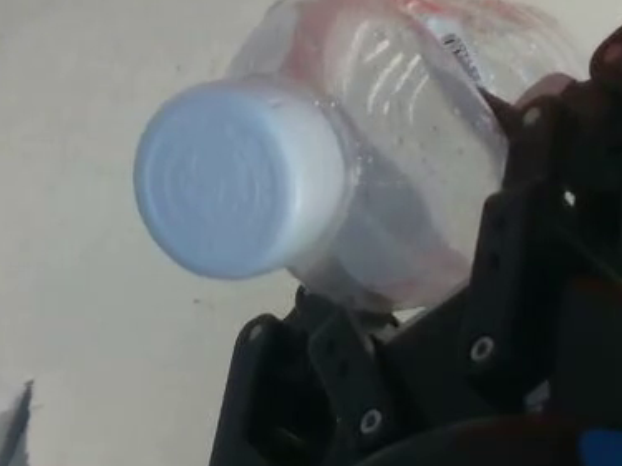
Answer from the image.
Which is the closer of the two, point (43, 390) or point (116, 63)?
Point (116, 63).

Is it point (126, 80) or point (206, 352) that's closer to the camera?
Point (126, 80).

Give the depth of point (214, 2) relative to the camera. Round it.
About 17 in.

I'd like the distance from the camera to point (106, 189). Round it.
About 19 in.

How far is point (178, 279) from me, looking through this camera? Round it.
About 22 in.

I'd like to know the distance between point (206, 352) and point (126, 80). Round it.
About 8 in.

